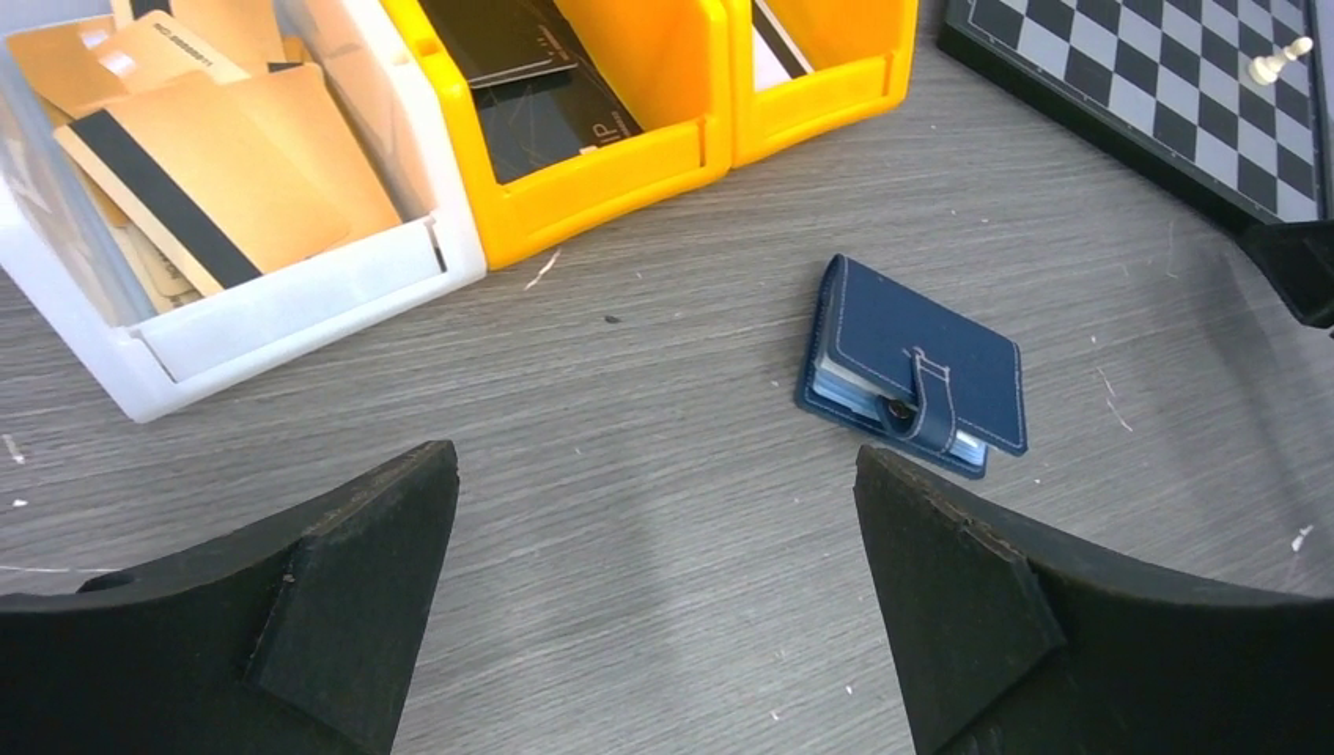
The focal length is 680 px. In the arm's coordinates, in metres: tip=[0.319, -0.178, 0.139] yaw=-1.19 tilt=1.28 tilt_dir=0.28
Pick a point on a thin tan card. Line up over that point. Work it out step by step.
Thin tan card: pixel (285, 98)
Going straight down, the gripper lands at: (560, 547)
Offset right in the image ≈ -0.121 m
Offset up in the image ≈ 0.161 m
Image right, in the arm's axes = (cos(yaw), sin(yaw)) = (cos(-1.19), sin(-1.19)) = (0.372, -0.928)
Image up, in the arm's axes = (-sin(yaw), cos(yaw)) = (0.928, 0.372)
Move = offset right * image right + offset up * image up = -0.121 * (0.372, -0.928) + 0.161 * (0.928, 0.372) = (0.104, 0.172) m
New position = tip + move = (0.319, -0.178) + (0.104, 0.172) = (0.423, -0.006) m
Distance to move = sqrt(0.104^2 + 0.172^2) = 0.201 m
Lined up before the move (within 0.02 m)? 0.201 >= 0.02, so no
